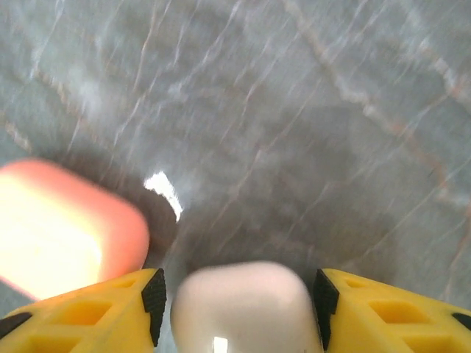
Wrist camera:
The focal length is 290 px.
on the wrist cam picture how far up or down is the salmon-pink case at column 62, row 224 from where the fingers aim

Up 2.0 centimeters.

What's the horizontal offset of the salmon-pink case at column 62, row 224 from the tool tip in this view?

Left 5.5 centimeters.

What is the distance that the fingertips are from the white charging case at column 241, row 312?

About 1.3 centimeters.

